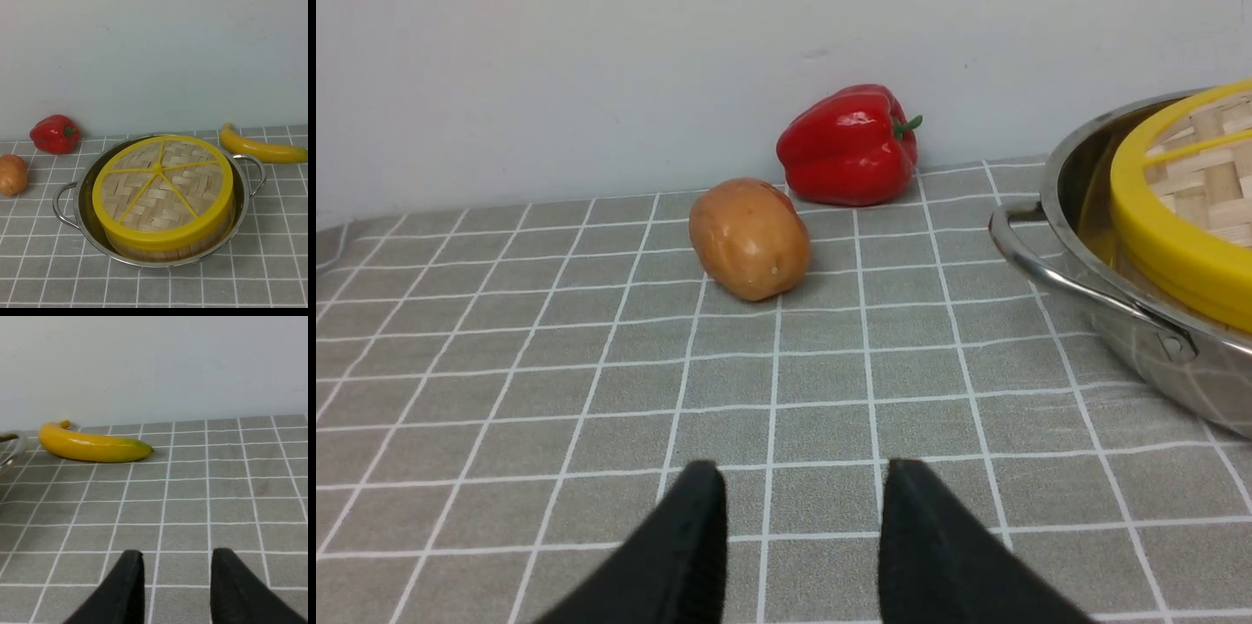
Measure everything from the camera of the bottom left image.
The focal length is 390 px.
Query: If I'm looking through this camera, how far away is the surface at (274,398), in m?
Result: It's about 0.563 m away.
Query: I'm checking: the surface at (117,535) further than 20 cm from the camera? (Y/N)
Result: Y
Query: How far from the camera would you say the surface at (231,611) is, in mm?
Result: That's 89 mm.
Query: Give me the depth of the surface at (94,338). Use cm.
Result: The camera is 53.2 cm from the surface at (94,338).
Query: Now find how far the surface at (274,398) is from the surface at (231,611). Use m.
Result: I get 0.518 m.
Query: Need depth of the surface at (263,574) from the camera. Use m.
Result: It's about 0.326 m away.
